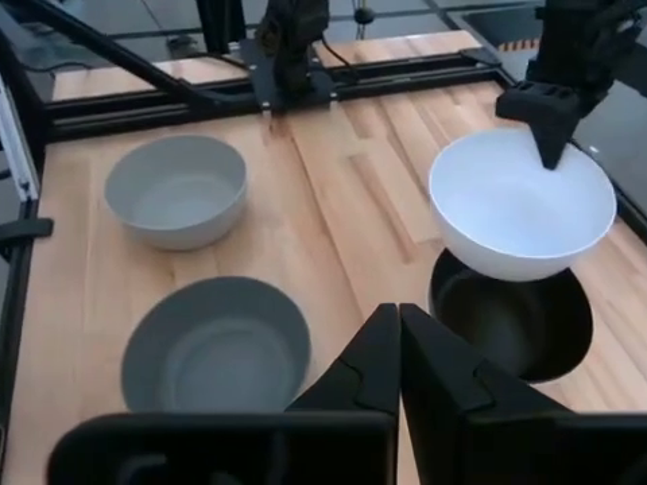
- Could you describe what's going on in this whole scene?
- Four bowls in white, black and shades of grey are on or above a light tabletop with a black frame around it. A black robotic gripper at the right holds the white bowl over the black one, while another gripper's dark jaws show at the bottom of the view.
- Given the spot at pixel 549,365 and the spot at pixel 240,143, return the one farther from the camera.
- The spot at pixel 240,143.
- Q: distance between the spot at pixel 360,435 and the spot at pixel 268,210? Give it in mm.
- 544 millimeters.
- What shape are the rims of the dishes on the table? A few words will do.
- Round, like circles
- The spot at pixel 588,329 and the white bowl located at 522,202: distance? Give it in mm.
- 134 millimeters.
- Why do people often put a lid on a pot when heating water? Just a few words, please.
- To heat it faster
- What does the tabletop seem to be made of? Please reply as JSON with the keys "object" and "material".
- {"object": "tabletop", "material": "wood"}
